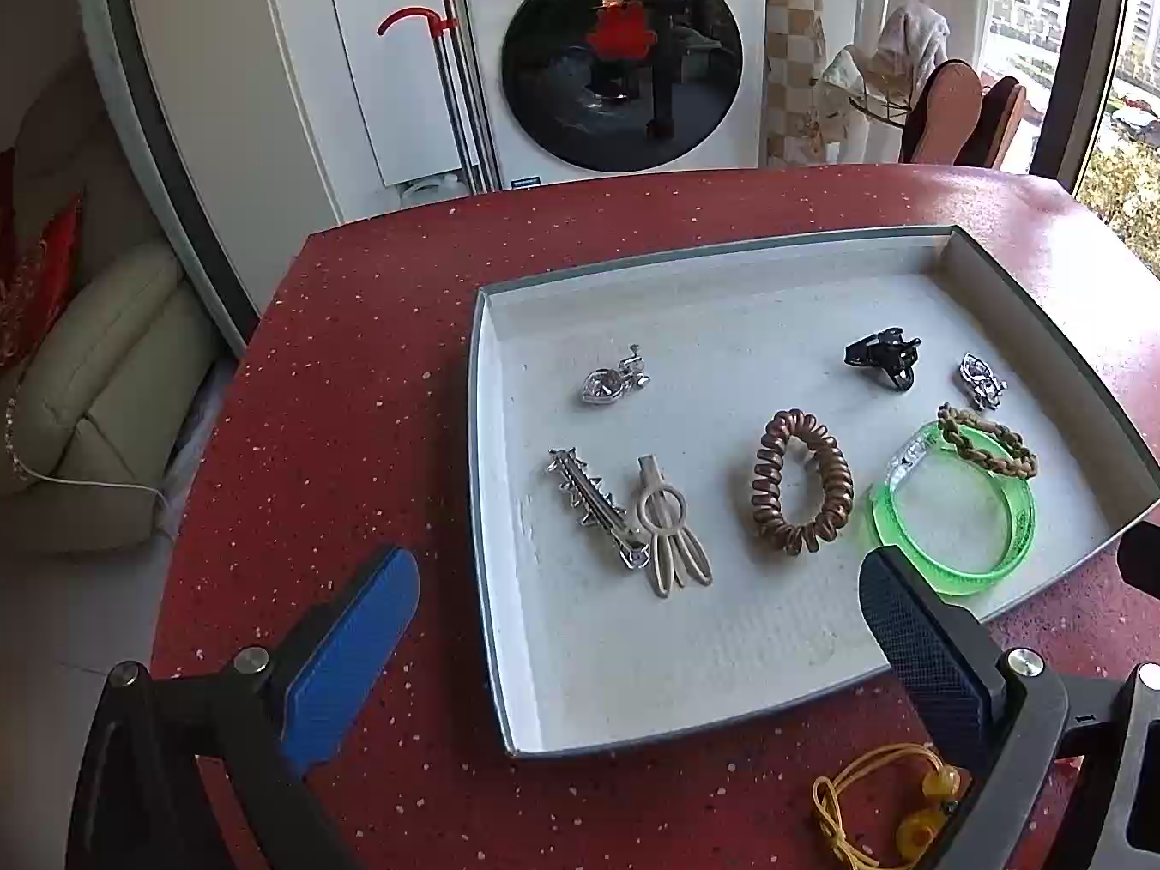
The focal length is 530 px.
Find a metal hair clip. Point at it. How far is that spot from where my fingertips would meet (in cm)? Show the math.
Where the fingertips would meet: pixel (635, 533), depth ≈ 13.1 cm
Metal hair clip: pixel (609, 383), depth ≈ 24.3 cm
Ahead = object depth − fingertip depth = 24.3 − 13.1 = 11.2 cm
Right of the fingertips ≈ -1.2 cm
Down from the fingertips ≈ -4.0 cm
Distance = √(ahead² + right² + down²) = √(11.2² + (-1.2)² + (-4.0)²) = 12.0 cm
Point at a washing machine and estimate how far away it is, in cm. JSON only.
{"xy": [613, 0], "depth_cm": 81.4}
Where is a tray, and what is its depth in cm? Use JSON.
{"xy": [742, 333], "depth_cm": 26.6}
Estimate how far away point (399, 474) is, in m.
0.226
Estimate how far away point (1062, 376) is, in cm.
21.4
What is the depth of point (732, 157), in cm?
113.9
